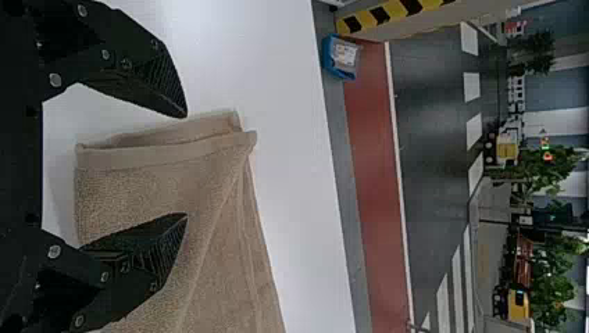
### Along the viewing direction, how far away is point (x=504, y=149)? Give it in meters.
Roughly 7.232 meters.

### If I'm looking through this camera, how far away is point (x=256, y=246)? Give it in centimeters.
Somewhere near 34.5 centimeters.

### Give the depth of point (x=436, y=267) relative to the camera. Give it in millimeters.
I'd estimate 4032 millimeters.

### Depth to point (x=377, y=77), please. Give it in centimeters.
262.1 centimeters, roughly.

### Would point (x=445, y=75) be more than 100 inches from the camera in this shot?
Yes

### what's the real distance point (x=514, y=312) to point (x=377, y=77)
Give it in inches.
304.3 inches

